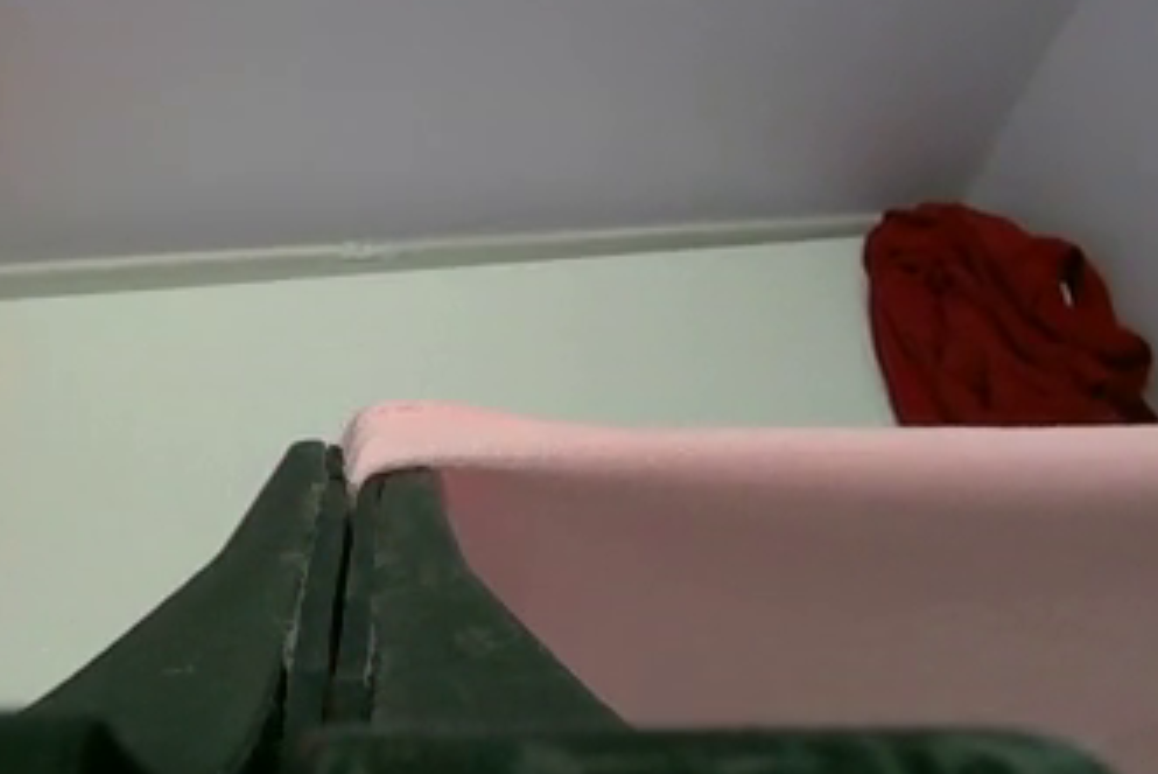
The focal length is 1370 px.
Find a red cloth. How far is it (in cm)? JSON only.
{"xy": [998, 330], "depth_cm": 103.3}
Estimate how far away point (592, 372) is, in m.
0.927
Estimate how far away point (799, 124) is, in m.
1.055
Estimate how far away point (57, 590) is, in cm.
71.3
